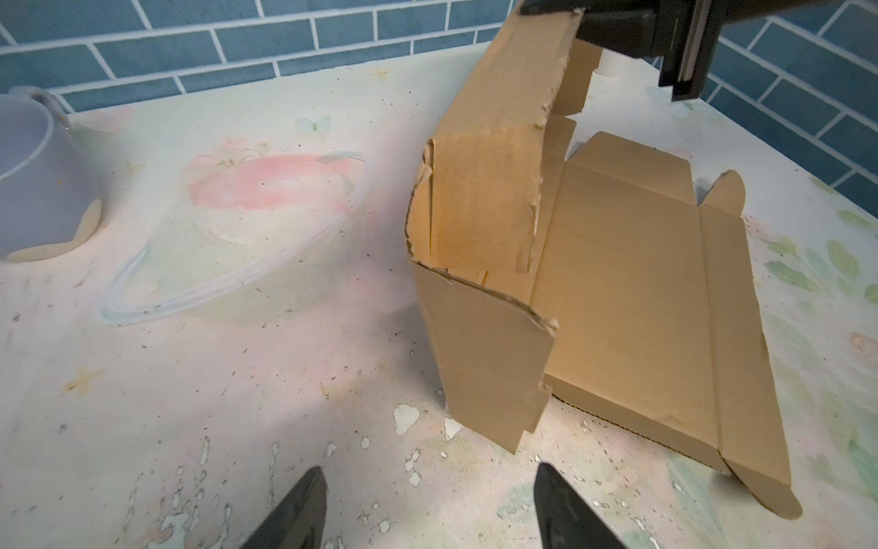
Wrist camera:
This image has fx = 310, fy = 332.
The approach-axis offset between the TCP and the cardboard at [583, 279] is 19.0 cm.
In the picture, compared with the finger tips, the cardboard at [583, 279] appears higher.
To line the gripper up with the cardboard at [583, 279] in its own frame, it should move 14.0 cm to the right and 2.7 cm down.
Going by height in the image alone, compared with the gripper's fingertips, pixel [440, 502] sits lower.
